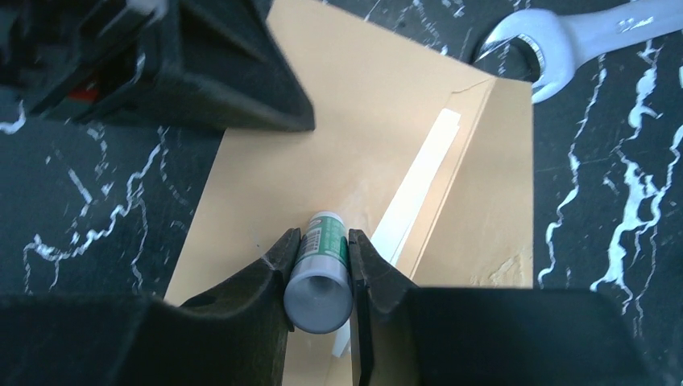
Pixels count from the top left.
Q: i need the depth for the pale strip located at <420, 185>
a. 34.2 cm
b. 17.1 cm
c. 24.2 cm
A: b
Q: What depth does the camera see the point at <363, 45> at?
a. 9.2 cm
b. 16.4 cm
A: b
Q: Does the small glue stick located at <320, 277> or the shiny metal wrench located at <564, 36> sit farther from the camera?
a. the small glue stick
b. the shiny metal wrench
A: b
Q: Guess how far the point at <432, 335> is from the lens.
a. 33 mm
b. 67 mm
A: a
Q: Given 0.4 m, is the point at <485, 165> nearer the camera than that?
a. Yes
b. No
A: a
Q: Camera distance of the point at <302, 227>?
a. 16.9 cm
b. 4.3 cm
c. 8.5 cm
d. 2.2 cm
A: a
